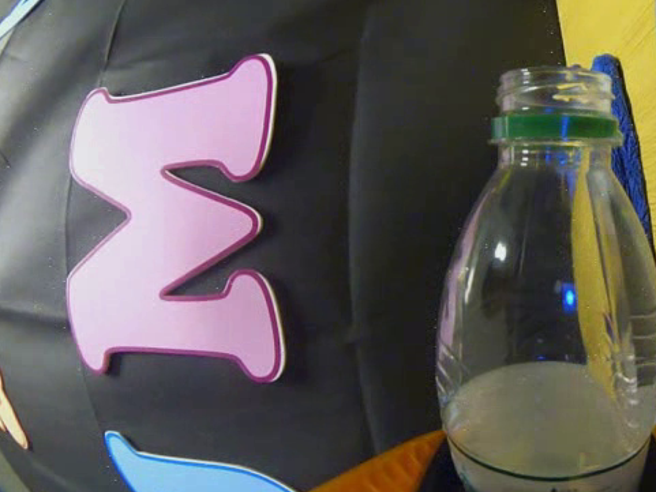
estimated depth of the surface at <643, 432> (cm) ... 7.7
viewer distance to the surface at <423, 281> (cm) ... 41.7
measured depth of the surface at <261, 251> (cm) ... 44.2
